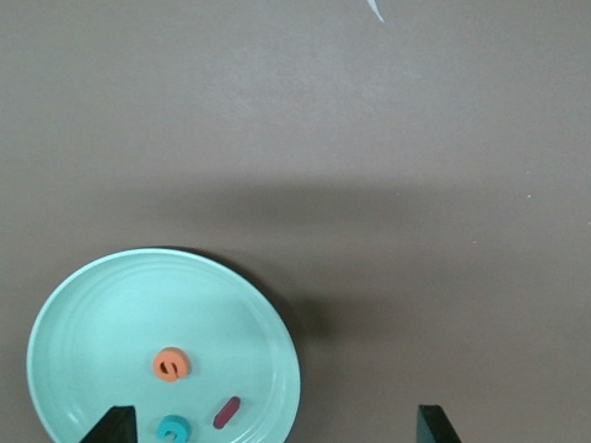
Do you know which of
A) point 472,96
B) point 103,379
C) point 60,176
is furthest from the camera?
point 103,379

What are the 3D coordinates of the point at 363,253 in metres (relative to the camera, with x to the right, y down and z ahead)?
(0.049, 0.023, 0.343)

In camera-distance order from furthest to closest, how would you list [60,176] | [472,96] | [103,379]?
1. [103,379]
2. [60,176]
3. [472,96]

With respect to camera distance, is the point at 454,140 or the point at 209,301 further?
the point at 209,301

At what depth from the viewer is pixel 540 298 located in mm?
344

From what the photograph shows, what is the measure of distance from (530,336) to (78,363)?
1.124 feet

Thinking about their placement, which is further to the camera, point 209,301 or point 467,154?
point 209,301

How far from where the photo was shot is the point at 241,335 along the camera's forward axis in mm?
353

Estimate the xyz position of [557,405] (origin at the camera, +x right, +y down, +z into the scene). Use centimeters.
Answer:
(20.4, 14.4, 35.9)

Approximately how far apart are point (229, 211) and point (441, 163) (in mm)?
153

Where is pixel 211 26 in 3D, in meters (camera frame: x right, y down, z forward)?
(-0.055, -0.129, 0.320)

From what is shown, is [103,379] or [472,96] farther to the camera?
[103,379]

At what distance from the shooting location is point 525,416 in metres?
0.361

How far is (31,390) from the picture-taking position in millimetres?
342

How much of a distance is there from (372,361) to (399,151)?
0.158m

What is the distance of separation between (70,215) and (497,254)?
0.310 metres

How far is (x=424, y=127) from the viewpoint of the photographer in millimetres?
326

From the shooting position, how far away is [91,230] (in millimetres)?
348

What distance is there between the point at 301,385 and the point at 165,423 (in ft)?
0.356

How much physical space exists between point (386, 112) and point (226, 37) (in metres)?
0.118

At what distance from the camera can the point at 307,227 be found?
13.45 inches

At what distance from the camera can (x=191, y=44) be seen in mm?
322

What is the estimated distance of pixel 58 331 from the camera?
348 mm
